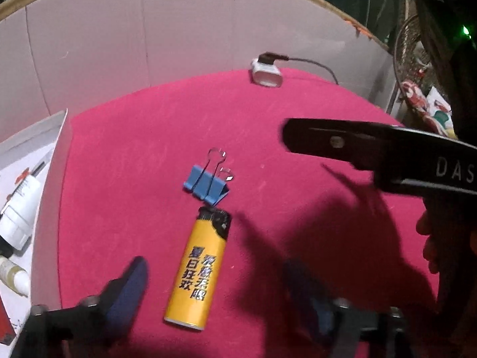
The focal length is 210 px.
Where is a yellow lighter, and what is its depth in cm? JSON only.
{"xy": [194, 285], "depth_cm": 10.9}
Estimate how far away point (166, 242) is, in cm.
13.9
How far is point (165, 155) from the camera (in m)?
0.20
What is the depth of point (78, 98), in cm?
26.2
